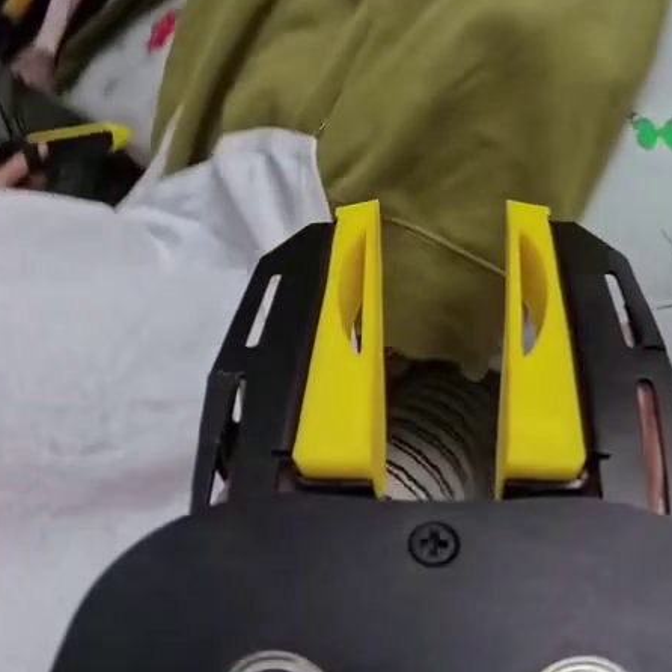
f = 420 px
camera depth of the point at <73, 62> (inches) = 23.9
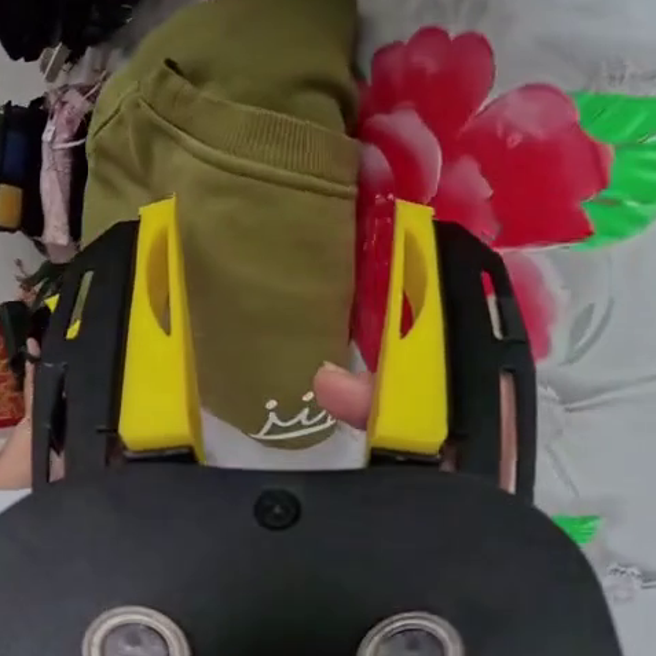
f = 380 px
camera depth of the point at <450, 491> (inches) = 2.3
